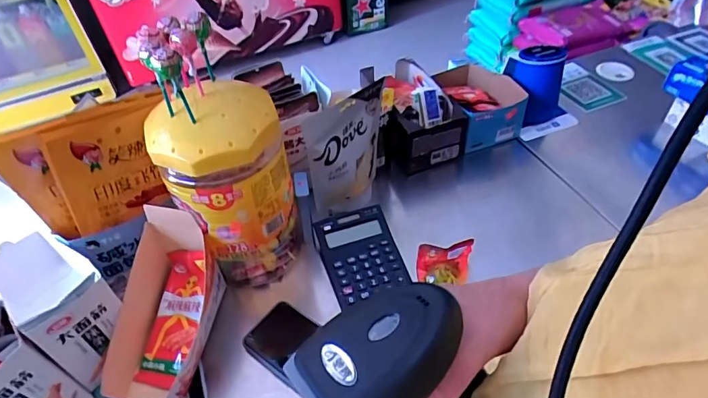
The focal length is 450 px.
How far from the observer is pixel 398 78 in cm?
87.3

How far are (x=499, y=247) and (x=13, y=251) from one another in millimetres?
668

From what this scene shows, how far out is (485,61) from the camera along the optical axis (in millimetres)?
2341

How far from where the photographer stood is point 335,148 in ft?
1.956

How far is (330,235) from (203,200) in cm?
20.3

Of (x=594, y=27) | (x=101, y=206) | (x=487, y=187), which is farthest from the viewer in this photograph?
(x=594, y=27)

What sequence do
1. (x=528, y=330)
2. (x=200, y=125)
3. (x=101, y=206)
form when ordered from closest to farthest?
(x=528, y=330) → (x=200, y=125) → (x=101, y=206)

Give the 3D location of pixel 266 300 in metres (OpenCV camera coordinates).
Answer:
(-0.124, 0.143, 0.624)

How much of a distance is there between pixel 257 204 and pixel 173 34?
19.4 cm

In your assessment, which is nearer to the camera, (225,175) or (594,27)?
(225,175)

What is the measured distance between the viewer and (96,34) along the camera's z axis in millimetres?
2421

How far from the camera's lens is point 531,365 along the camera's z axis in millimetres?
226

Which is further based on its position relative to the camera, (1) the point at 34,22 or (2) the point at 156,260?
(1) the point at 34,22

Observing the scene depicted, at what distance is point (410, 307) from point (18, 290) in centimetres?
59.4

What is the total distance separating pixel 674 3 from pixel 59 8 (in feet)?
9.582

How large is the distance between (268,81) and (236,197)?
1.007ft

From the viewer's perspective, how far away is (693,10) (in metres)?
1.925

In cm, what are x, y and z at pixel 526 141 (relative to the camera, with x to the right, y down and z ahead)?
(30.3, -10.1, 79.4)

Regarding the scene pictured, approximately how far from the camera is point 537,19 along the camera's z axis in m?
2.070

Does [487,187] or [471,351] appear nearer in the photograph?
[471,351]

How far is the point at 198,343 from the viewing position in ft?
1.654

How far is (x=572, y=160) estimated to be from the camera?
739mm

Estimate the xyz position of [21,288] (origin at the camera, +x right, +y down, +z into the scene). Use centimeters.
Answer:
(-44.5, 12.0, 58.7)
